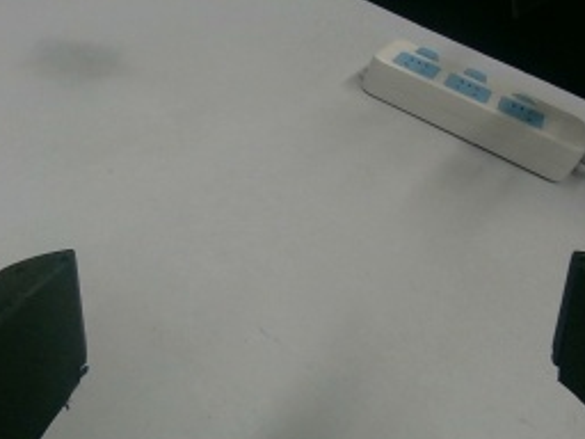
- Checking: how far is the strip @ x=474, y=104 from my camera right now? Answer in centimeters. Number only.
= 36.4
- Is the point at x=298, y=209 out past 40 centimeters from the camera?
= no
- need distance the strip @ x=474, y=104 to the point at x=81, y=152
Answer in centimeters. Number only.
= 26.8
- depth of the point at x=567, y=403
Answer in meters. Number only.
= 0.215
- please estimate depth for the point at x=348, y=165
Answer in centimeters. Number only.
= 30.8
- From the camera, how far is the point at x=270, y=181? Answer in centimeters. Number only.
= 27.4
